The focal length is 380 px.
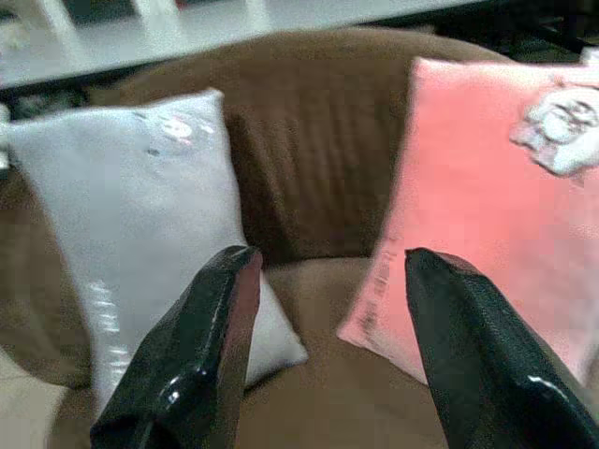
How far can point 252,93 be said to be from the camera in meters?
0.609

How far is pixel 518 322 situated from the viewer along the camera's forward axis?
66 mm

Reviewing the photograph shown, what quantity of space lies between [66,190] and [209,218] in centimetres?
16.9

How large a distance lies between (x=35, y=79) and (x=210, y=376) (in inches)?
37.18

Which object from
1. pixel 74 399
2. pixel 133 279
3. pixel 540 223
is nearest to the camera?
pixel 540 223

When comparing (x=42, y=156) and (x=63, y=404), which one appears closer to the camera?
(x=42, y=156)

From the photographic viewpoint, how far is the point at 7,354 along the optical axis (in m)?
0.512

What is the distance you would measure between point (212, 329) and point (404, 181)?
449 millimetres

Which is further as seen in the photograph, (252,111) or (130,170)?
(252,111)

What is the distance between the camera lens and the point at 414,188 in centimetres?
47.1

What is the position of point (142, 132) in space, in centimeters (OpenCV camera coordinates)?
(-19.8, -11.3, 46.6)

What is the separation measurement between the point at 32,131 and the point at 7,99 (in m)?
0.451

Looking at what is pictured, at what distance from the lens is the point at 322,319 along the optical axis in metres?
0.576

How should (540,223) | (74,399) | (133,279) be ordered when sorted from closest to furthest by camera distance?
1. (540,223)
2. (133,279)
3. (74,399)

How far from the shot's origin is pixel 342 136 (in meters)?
0.605

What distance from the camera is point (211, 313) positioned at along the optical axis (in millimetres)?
68

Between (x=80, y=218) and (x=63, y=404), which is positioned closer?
(x=80, y=218)

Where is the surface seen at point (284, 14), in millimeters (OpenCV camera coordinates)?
(-45, -475, 859)

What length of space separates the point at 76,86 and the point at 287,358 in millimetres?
689

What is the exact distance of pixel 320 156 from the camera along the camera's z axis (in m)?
0.617

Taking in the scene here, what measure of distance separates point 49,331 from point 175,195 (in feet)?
0.827

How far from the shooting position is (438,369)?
80mm

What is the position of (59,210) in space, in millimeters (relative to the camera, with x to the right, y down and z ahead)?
(-295, -17, 457)
